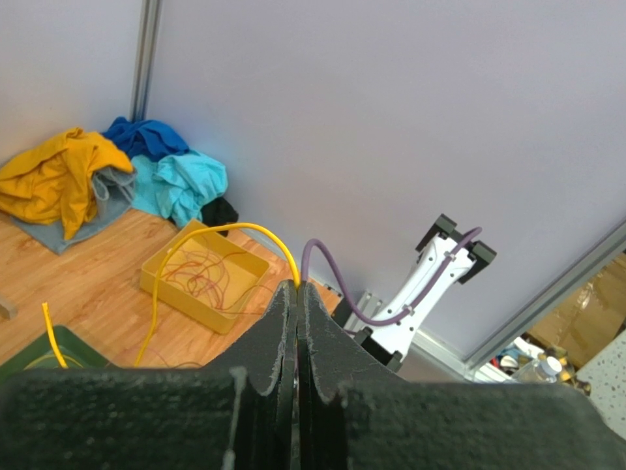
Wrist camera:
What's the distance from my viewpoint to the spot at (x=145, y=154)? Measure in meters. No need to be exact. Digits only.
1.00
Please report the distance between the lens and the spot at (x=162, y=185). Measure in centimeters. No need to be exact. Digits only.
96
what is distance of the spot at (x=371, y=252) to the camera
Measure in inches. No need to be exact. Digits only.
39
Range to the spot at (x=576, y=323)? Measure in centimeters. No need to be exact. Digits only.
252
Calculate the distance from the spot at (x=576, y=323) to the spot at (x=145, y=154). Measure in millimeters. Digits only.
2571
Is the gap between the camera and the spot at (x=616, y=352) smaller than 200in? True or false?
True.
